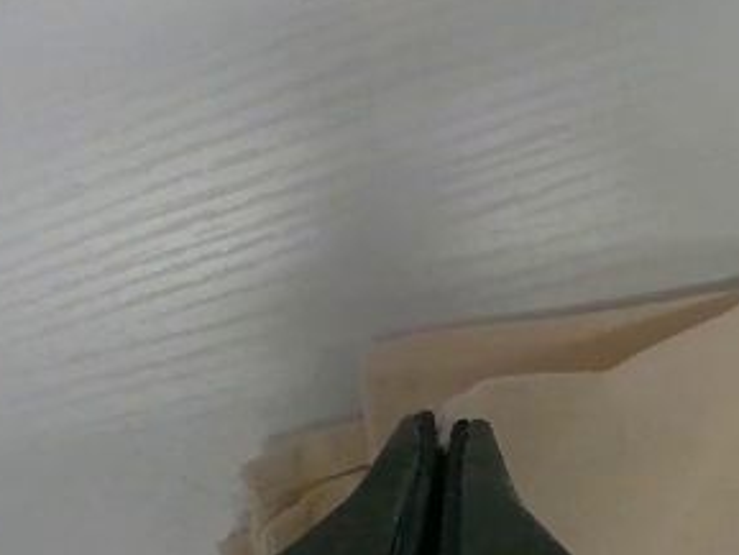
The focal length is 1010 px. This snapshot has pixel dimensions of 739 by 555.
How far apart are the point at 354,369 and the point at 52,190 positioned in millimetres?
63

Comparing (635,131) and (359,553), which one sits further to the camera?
(635,131)

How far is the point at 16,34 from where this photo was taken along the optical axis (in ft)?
0.612

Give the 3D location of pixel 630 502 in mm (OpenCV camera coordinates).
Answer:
(51, 44, 191)

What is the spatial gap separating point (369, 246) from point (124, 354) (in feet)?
0.163

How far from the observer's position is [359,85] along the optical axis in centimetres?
18.6

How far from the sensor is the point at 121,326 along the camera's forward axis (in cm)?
19.1

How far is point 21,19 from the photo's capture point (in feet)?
0.611

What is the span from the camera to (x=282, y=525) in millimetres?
190

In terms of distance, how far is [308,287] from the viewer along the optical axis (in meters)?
0.190

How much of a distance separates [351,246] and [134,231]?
0.039m

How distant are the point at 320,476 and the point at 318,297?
0.111ft

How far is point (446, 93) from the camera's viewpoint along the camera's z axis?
186 mm

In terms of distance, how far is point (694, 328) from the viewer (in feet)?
0.621

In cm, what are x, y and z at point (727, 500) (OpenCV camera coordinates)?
(7.1, 4.5, 19.3)

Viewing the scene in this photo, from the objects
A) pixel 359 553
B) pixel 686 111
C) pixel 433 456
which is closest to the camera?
pixel 359 553

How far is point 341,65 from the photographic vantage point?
0.186m

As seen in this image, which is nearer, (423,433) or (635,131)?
(423,433)

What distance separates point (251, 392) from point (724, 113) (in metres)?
0.104

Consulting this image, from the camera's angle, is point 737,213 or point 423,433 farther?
point 737,213

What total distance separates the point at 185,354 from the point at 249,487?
0.028 metres

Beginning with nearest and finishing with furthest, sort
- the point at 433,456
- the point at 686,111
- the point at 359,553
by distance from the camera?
the point at 359,553 < the point at 433,456 < the point at 686,111

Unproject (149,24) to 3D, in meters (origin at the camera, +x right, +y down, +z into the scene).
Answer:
(-0.038, -0.045, 0.186)
